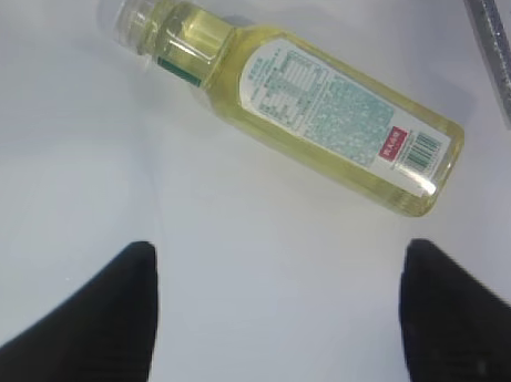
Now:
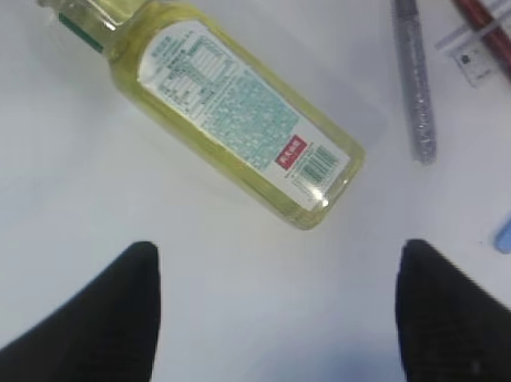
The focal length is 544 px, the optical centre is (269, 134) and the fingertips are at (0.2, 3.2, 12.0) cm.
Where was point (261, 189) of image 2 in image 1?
[367, 184]
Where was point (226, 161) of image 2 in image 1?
[331, 163]
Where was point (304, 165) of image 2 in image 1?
[407, 154]
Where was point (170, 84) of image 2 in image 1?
[269, 102]
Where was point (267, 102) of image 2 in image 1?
[362, 100]
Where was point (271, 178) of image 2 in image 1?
[377, 172]
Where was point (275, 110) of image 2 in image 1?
[371, 107]
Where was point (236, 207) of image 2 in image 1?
[342, 207]
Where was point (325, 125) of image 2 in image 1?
[419, 112]
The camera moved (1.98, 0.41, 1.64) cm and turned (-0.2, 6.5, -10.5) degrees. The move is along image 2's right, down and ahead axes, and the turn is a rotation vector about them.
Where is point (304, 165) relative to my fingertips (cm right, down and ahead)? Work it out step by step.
Same point in image 1: (407, 154)
Lens distortion: small
Without the rotation = (407, 154) rotated by (0.2, -6.5, 10.5) degrees = (338, 170)
Parallax in x = 338 − 304 = 34 px
Pixels from centre = 338 − 269 = 69 px
Depth = (focal length × move right − pixels from centre × move ahead) ÷ parallax = (544 × 1.98 − 69 × 1.64) ÷ 34 = (1077.12 − 113.16) ÷ 34 = 963.96 ÷ 34 = 28.4 cm
Right of the camera = (x − centre x) × depth ÷ focal length = (304 − 269) × 28.4 ÷ 544 = 1.8 cm
Down from the camera = (y − centre y) × depth ÷ focal length = (165 − 134) × 28.4 ÷ 544 = 1.6 cm
From the fingertips = (right, down, depth) − fingertips = (1.8, 1.6, 28.4) − (0.2, 3.2, 12.0) = (1.6, -1.6, 16.4) cm
Would closing now pinch that exact spot? no
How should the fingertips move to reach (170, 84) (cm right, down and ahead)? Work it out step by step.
Same point in image 1: (269, 102)
Lens distortion: small
Without the rotation = (269, 102) rotated by (0.2, -6.5, 10.5) degrees = (213, 95)
Parallax in x = 213 − 170 = 43 px
Pixels from centre = 213 − 269 = -56 px
Depth = (focal length × move right − pixels from centre × move ahead) ÷ parallax = (544 × 1.98 − (-56) × 1.64) ÷ 43 = (1077.12 − (-91.84)) ÷ 43 = 1168.96 ÷ 43 = 27.2 cm
Right of the camera = (x − centre x) × depth ÷ focal length = (170 − 269) × 27.2 ÷ 544 = -4.9 cm
Down from the camera = (y − centre y) × depth ÷ focal length = (84 − 134) × 27.2 ÷ 544 = -2.5 cm
From the fingertips = (right, down, depth) − fingertips = (-4.9, -2.5, 27.2) − (0.2, 3.2, 12.0) = (-5.1, -5.7, 15.2) cm
Would closing now pinch that exact spot? no
